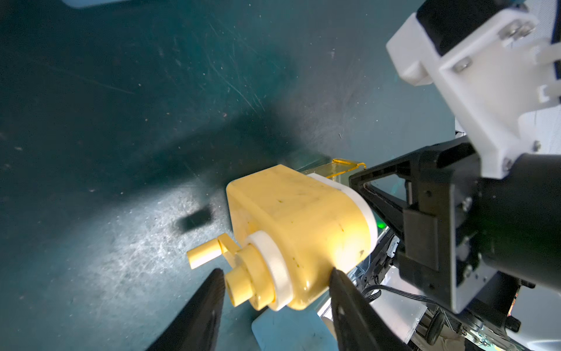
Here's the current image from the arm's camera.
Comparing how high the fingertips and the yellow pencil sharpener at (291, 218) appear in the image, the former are lower.
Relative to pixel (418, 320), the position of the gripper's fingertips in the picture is higher.
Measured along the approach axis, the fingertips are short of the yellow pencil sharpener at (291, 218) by 0.5 inches.
